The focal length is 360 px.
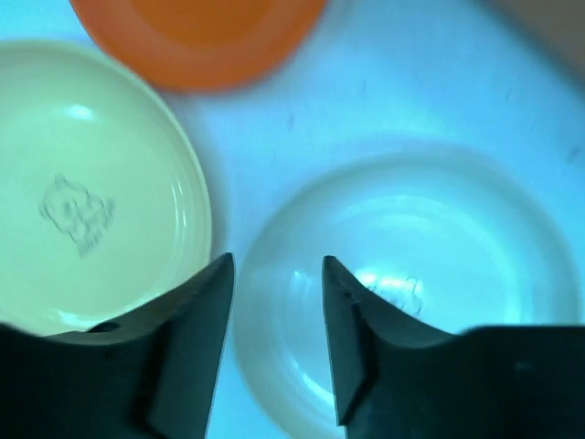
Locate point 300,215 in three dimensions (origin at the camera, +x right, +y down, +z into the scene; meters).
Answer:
(0.005, -0.006, 0.219)

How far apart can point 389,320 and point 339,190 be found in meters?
0.139

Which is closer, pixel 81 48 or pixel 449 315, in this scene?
pixel 81 48

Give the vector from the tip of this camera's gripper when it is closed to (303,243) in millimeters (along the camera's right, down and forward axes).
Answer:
(13, -5, 72)

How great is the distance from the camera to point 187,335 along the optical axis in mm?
89

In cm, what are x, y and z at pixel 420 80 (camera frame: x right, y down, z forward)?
(7.2, -8.2, 20.1)

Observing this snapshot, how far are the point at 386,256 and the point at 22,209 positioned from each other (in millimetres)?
234

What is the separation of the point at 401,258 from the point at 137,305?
0.171 m

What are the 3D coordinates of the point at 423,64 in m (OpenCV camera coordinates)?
(0.074, -0.090, 0.200)

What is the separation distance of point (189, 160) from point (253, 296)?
0.092m

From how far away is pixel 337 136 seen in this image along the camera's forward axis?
210mm

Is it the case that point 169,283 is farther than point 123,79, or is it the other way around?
point 169,283

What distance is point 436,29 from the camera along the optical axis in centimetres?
19.6

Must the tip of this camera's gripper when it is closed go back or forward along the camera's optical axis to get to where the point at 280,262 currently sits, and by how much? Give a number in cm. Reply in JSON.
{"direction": "forward", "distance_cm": 7.5}

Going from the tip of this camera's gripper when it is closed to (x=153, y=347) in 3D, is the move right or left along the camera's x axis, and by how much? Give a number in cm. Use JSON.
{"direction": "left", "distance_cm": 2.0}

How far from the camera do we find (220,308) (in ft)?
0.412

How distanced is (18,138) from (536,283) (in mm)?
332

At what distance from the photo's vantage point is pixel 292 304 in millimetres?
228

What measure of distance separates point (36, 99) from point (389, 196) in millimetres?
222

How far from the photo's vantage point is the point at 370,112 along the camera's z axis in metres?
0.206

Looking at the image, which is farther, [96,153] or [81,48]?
[96,153]

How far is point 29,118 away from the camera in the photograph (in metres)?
0.218

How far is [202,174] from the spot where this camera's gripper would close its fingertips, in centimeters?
8.0

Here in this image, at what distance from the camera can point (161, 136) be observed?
212 millimetres

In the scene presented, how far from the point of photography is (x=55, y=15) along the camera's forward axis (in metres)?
0.210
